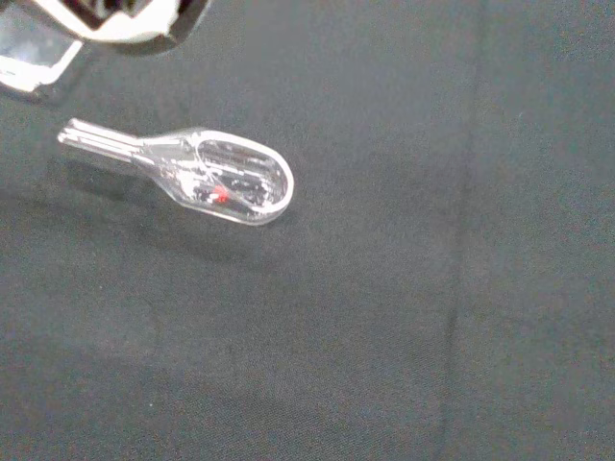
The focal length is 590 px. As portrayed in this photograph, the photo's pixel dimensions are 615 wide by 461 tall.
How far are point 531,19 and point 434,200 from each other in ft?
0.555

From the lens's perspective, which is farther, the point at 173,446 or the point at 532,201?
the point at 532,201

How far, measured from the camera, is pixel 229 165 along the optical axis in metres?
0.273

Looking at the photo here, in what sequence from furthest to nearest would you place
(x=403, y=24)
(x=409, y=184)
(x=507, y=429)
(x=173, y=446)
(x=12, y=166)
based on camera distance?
(x=403, y=24) → (x=409, y=184) → (x=12, y=166) → (x=507, y=429) → (x=173, y=446)

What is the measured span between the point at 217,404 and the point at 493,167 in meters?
0.188

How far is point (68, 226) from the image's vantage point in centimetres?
25.7

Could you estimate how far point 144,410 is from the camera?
0.735ft

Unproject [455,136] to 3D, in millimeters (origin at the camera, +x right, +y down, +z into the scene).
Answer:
(79, -52, 321)

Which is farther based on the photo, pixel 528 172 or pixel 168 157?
pixel 528 172

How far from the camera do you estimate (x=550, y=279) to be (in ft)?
0.934

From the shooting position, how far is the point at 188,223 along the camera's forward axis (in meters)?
0.267

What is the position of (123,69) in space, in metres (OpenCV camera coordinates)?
(-0.096, -0.084, 0.306)

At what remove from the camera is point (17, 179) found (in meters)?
0.264

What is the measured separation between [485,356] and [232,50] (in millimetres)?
207

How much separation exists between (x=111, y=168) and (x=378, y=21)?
0.185 m

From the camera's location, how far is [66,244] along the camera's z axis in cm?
25.2

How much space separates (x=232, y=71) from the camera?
12.50 inches
